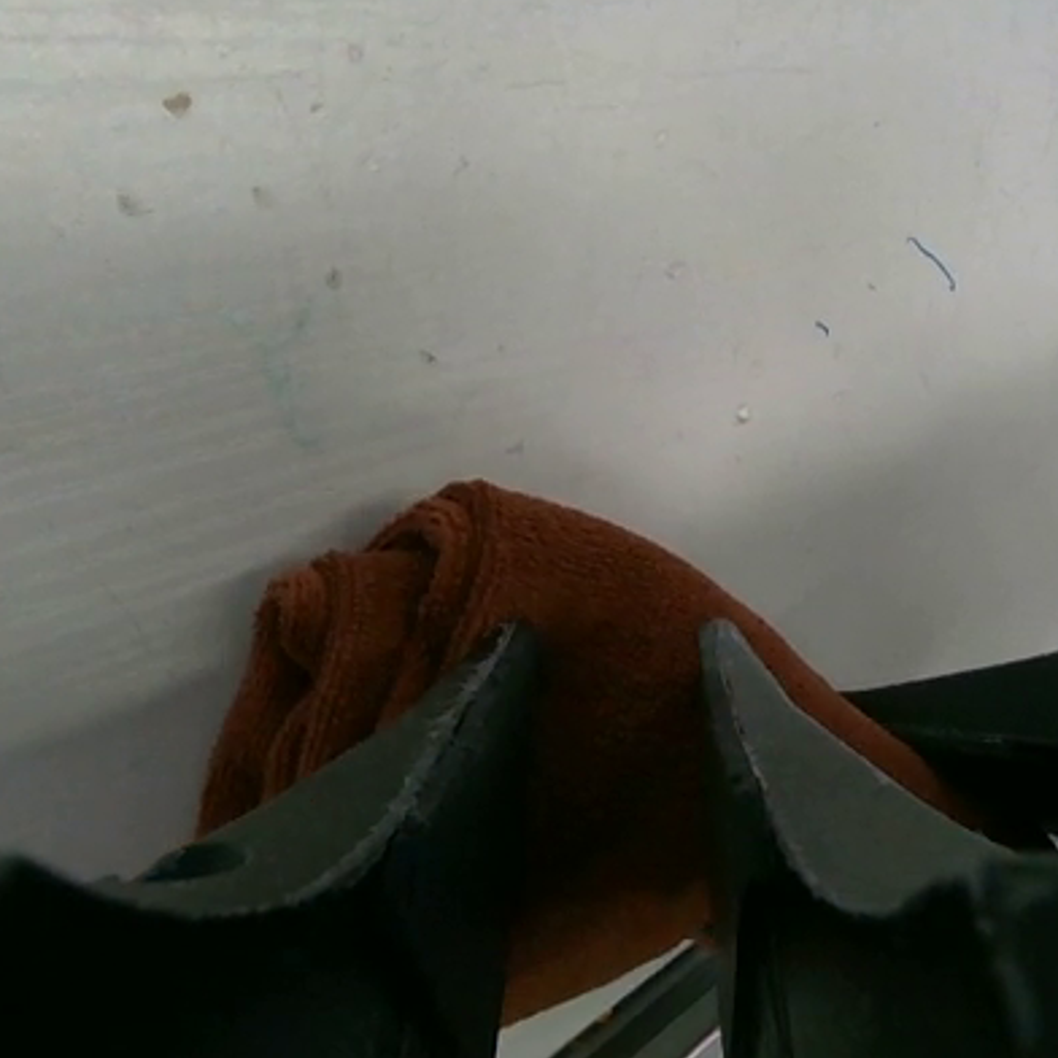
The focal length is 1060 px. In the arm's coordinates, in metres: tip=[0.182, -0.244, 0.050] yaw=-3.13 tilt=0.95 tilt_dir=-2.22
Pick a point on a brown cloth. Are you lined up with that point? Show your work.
Brown cloth: pixel (365, 627)
Going straight down, the gripper lands at: (615, 636)
Gap right in the image: about -0.030 m
Gap up in the image: about 0.004 m
Image right, in the arm's axes = (cos(yaw), sin(yaw)) = (cos(-3.13), sin(-3.13)) = (-1.000, -0.012)
Image up, in the arm's axes = (-sin(yaw), cos(yaw)) = (0.012, -1.000)
Move = gap right * image right + gap up * image up = -0.030 * (-1.000, -0.012) + 0.004 * (0.012, -1.000) = (0.030, -0.004) m
Target = tip + move = (0.182, -0.244) + (0.030, -0.004) = (0.212, -0.248) m
Length of the move = sqrt(0.030^2 + (-0.004)^2) = 0.030 m
Lined up (within 0.02 m)? 0.030 >= 0.02, so no
